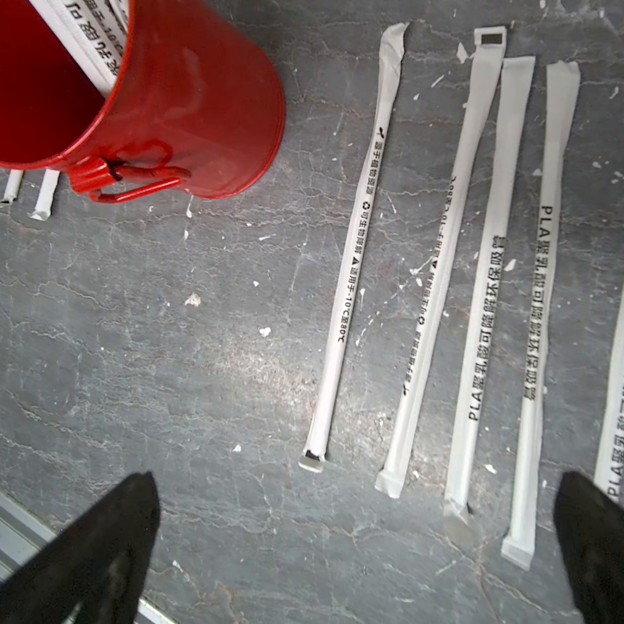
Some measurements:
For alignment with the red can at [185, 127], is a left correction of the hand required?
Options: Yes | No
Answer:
Yes
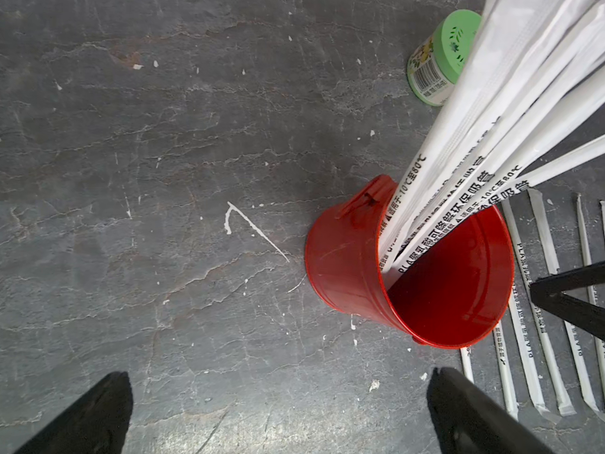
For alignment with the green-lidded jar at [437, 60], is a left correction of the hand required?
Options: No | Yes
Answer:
No
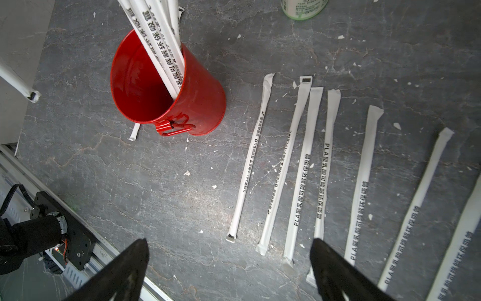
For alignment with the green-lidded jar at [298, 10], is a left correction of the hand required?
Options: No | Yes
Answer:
No
